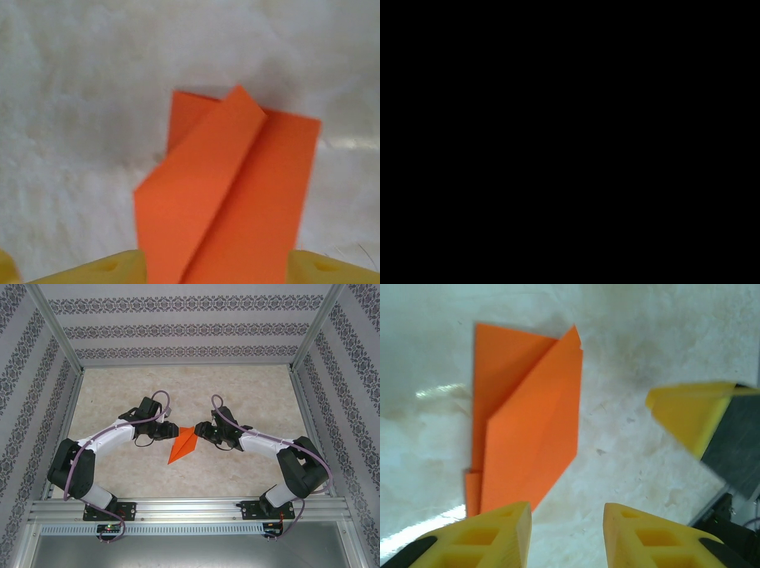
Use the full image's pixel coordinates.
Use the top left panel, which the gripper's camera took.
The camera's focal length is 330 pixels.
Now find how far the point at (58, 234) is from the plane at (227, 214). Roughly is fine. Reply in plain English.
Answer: It's about 214 millimetres.
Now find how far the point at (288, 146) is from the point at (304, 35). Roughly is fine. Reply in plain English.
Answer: It's about 51 millimetres.
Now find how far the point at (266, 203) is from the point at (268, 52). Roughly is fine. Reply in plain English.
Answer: It's about 74 millimetres.
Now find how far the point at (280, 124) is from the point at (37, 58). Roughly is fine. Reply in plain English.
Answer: It's about 278 millimetres.
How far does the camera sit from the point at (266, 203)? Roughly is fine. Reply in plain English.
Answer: 159 millimetres from the camera.
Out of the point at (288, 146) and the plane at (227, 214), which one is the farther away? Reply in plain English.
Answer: The plane at (227, 214) lies farther out.
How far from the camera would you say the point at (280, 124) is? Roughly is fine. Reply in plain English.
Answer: Depth: 152 millimetres.
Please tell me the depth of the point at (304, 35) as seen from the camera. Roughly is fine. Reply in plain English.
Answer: Approximately 142 millimetres.
